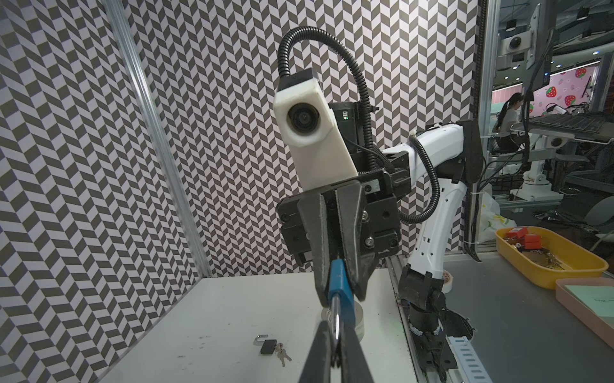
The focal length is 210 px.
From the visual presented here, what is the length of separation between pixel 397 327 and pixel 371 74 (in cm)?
65.6

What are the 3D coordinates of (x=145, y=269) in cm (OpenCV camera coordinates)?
(-56.3, 16.8, 64.4)

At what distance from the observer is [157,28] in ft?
2.068

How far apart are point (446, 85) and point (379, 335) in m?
0.677

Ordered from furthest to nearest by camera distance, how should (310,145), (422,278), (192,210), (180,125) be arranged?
(192,210) > (180,125) > (422,278) > (310,145)

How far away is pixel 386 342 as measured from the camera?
1.605 ft

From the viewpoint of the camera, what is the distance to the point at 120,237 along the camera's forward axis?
0.587 meters

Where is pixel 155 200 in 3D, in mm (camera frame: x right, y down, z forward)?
(-576, -29, 699)

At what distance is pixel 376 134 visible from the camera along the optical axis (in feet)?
2.268

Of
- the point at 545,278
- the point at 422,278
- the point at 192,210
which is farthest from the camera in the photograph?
the point at 192,210

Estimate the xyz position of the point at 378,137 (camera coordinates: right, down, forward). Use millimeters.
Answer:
(155, -221, 694)

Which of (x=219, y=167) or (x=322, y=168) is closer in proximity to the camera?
(x=322, y=168)

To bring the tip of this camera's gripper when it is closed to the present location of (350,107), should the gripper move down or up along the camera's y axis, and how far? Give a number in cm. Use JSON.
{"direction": "up", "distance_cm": 15.9}

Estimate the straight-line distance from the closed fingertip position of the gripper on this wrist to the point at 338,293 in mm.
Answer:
18

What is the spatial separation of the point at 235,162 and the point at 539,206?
4.532 feet

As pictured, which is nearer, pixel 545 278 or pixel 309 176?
pixel 309 176

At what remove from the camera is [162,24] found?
626 mm

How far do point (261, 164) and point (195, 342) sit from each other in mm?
518

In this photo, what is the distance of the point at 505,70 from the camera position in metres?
0.592

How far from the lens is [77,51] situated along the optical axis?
0.527 metres

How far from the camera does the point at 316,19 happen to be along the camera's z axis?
0.603m

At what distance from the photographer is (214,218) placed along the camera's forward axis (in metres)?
0.818

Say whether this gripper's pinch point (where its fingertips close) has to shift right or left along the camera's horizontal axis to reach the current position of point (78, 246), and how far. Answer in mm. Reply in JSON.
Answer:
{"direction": "left", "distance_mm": 590}

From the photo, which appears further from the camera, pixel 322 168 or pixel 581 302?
pixel 581 302

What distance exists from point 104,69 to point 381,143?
79.9 cm

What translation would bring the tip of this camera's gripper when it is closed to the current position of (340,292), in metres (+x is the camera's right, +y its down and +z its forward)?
(0.005, -0.013, 0.012)

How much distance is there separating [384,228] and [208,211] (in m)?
0.803
